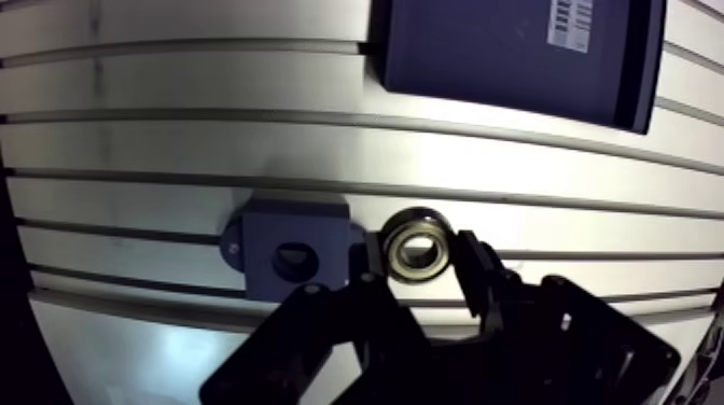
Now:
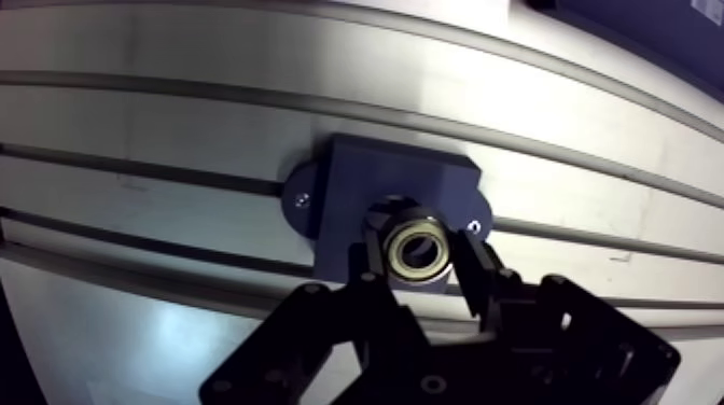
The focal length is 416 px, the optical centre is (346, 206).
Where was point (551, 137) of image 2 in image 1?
[418, 181]
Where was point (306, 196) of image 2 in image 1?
[234, 245]
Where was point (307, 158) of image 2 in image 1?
[233, 218]
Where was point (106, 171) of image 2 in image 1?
[102, 235]
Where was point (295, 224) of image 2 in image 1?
[231, 263]
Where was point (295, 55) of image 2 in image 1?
[213, 148]
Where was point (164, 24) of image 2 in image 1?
[123, 133]
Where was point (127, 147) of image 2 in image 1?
[114, 218]
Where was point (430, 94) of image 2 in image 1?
[312, 164]
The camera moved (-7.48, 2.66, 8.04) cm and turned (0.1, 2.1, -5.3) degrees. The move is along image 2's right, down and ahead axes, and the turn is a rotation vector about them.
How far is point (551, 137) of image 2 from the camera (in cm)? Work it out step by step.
In image 1: (418, 181)
Lens distortion: too large to triangulate
Depth by eye ≈ 21.5 cm
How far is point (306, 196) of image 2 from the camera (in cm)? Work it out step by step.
In image 1: (234, 245)
Lens distortion: small
With the camera's turn undone = (234, 245) rotated by (-0.1, -2.1, 5.3) degrees = (214, 235)
Parallax in x = 214 - 306 = -92 px
Pixels from centre = 214 - 346 = -132 px
Depth = (focal length * move right - pixels from centre * move ahead) / parallax = (416 * (-7.48) - (-132) * 8.04) / (-92) = (-3111.68 - (-1061.28)) / (-92) = -2050.4 / (-92) = 22.3 cm
